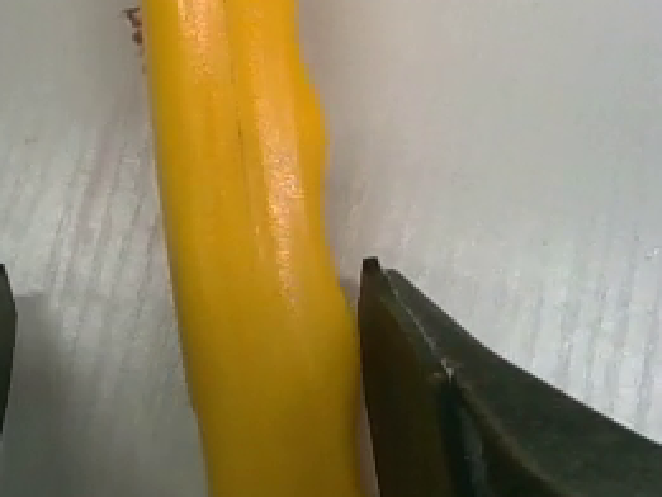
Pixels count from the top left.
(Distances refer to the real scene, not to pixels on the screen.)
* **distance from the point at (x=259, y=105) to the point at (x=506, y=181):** 2 inches.
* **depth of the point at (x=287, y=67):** 5 inches.
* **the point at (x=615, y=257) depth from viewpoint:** 6 inches.
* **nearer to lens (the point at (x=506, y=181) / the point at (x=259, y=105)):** The point at (x=259, y=105).
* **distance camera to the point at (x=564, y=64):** 6 inches.
